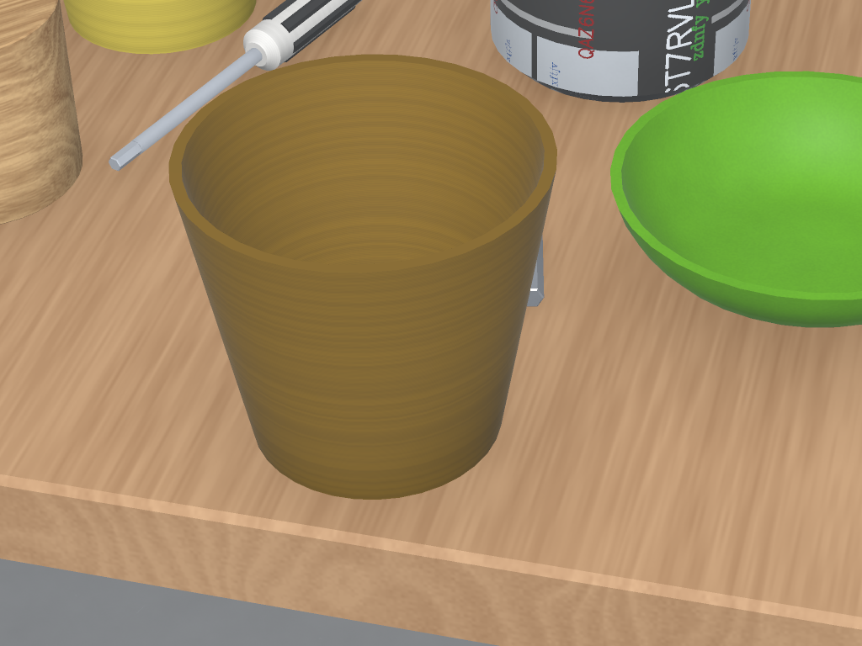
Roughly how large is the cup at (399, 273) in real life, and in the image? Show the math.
Actual size ≈ 10.8 cm
Edges: (327, 57), (466, 471)
Apparent size = sqrt((466 - 327)^2 + (471 - 57)^2) = 437 px
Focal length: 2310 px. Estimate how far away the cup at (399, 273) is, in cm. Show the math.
Depth = focal length * actual size / apparent size = 2310 * 10.8 / 437 = 57.1 cm
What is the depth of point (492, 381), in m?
0.552
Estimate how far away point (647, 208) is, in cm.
63.0
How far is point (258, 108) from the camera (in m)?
0.567
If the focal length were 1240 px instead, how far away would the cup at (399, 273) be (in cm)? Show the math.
Depth = focal length * actual size / apparent size = 1240 * 10.8 / 437 = 30.6 cm
